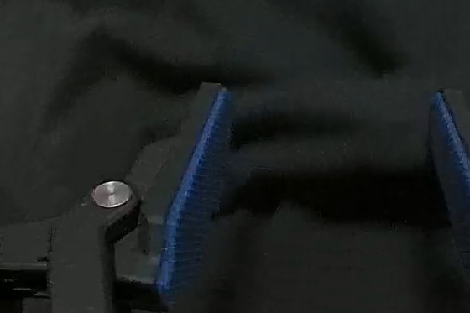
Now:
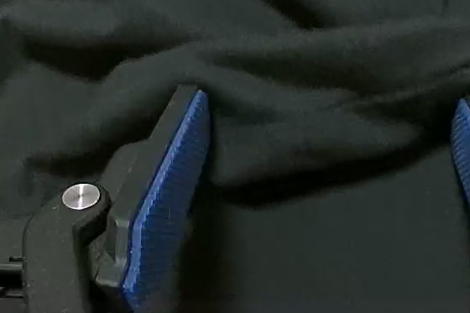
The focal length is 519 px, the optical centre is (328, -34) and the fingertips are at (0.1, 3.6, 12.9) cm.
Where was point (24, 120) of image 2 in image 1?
[110, 121]
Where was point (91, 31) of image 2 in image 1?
[189, 55]
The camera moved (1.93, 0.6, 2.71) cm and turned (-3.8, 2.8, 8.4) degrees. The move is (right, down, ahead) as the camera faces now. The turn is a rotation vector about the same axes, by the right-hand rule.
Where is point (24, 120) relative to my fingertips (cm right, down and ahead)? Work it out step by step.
Same point in image 1: (110, 121)
Lens distortion: too large to triangulate
Estimated depth ≈ 13.8 cm
Right of the camera ≈ -9.6 cm
Down from the camera ≈ 4.9 cm
From the fingertips = (right, down, depth) − fingertips = (-9.6, 4.9, 13.8) − (0.1, 3.6, 12.9) = (-9.7, 1.3, 0.9) cm
Between the fingers? no
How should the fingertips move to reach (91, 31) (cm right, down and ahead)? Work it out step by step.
Same point in image 1: (189, 55)
Lens distortion: too large to triangulate
Estimated depth ≈ 13.9 cm
Right of the camera ≈ -6.9 cm
Down from the camera ≈ 1.9 cm
From the fingertips = (right, down, depth) − fingertips = (-6.9, 1.9, 13.9) − (0.1, 3.6, 12.9) = (-7.0, -1.7, 1.0) cm
Between the fingers? no
